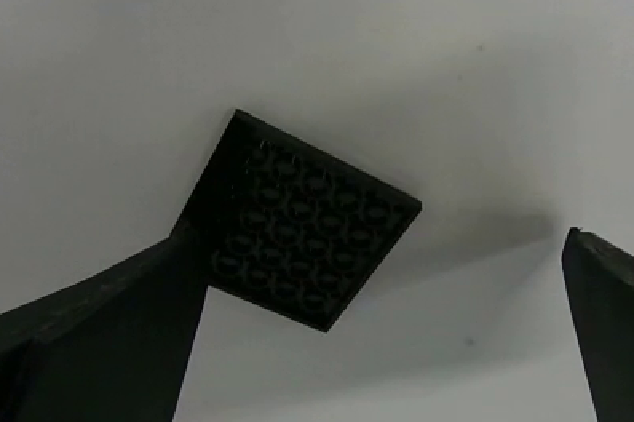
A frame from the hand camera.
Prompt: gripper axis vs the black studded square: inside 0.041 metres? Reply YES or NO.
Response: YES.

